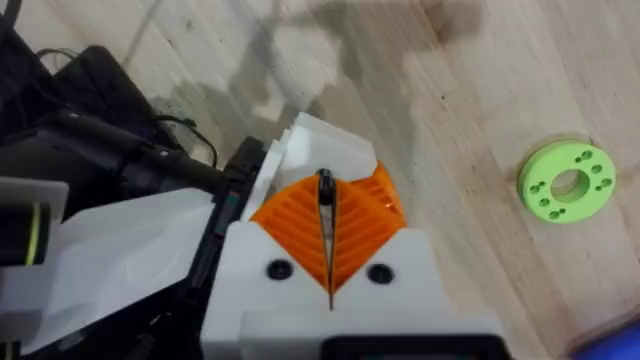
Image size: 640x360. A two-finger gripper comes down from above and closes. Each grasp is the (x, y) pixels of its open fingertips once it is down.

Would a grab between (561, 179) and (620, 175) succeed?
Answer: Yes

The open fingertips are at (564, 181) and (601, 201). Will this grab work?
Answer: Yes

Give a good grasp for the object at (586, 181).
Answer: [[520, 226], [565, 172]]

